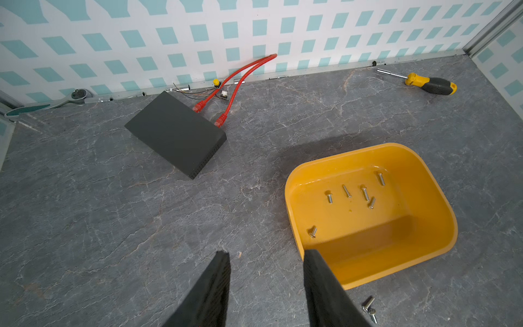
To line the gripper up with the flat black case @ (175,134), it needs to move 16 cm left.
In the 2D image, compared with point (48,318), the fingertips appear higher.
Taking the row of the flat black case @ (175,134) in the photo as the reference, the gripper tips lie below it.
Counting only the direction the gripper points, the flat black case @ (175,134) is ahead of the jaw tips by 26 cm.
